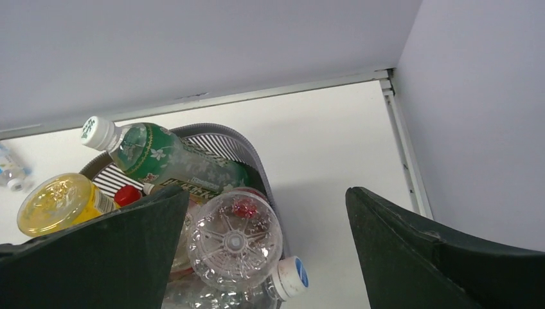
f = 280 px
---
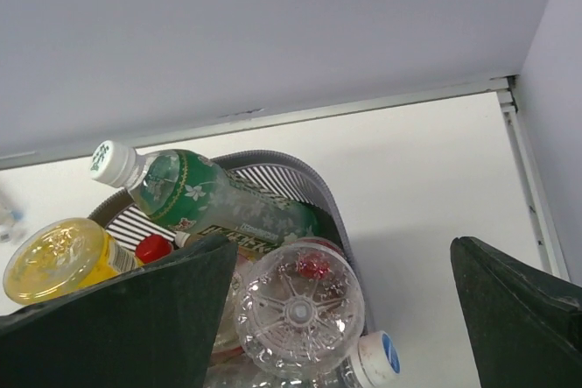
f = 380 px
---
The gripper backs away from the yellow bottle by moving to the right.
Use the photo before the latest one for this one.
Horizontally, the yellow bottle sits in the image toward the left.
